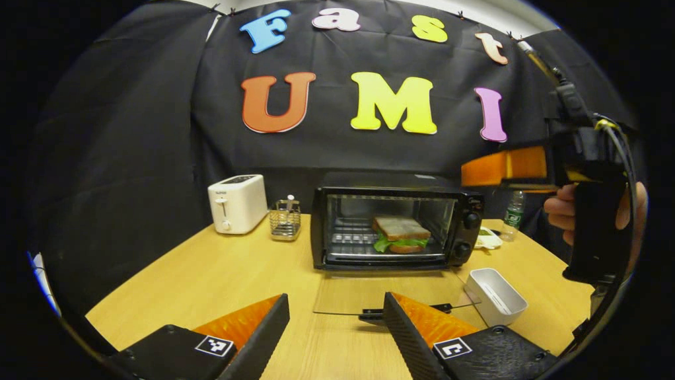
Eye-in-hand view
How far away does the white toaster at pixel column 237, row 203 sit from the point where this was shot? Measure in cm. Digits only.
50.2

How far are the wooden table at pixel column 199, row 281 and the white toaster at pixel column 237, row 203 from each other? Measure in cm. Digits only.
25.4

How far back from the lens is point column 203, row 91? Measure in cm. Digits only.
66.7

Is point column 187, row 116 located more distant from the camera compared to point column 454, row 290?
yep

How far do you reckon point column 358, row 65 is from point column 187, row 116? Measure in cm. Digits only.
72.5

